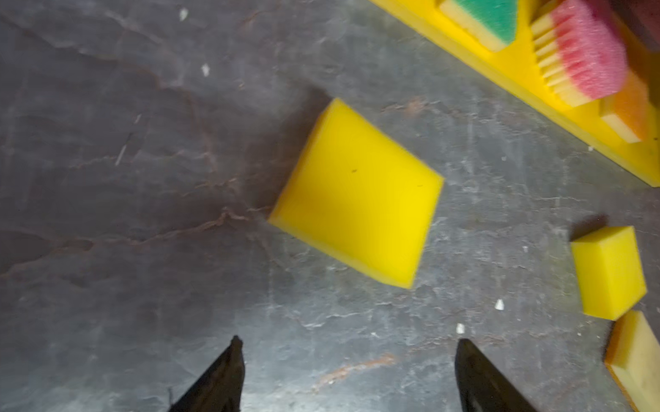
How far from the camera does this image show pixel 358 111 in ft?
0.63

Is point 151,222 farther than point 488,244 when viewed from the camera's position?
No

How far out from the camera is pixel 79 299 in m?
0.13

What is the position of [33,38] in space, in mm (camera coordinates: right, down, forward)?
(-127, -68, 130)

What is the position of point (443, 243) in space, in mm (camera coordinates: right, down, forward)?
(87, 27, 213)

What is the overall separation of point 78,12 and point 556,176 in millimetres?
389

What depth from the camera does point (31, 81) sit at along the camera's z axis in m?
0.13

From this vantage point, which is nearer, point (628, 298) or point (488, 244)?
point (488, 244)

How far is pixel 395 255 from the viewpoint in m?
0.16

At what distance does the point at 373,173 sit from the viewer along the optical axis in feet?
0.52

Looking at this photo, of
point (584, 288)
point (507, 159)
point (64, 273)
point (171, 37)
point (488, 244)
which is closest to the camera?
point (64, 273)

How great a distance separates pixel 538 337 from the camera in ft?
0.82

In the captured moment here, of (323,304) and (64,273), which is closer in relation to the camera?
(64,273)

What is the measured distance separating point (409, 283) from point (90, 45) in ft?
0.63

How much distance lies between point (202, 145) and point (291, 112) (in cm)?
5.3

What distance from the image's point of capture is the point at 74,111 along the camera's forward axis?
0.13 meters

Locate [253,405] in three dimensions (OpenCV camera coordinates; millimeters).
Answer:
(-38, 95, 152)

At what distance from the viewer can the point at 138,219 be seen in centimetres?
13.9

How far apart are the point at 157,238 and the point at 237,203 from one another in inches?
1.52

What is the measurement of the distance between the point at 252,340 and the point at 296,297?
0.03 meters

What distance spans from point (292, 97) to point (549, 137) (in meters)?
0.28

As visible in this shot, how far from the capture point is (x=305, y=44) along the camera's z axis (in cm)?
18.1

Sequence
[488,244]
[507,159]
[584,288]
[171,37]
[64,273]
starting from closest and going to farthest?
[64,273] < [171,37] < [488,244] < [507,159] < [584,288]
